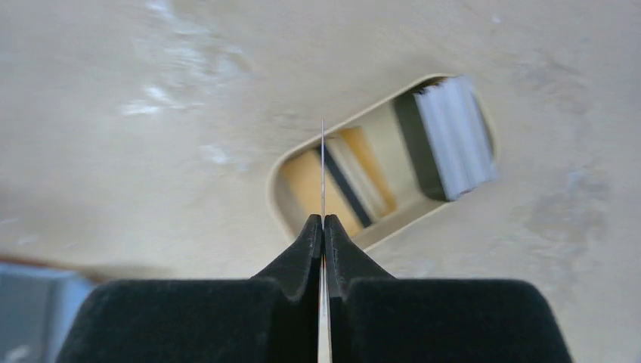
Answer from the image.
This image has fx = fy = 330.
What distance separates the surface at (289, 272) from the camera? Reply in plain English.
It's roughly 3.2 inches from the lens.
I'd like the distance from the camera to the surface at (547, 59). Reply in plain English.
Close to 12.1 inches.
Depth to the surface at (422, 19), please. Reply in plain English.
The depth is 11.5 inches.
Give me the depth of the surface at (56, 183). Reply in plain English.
Looks like 11.1 inches.
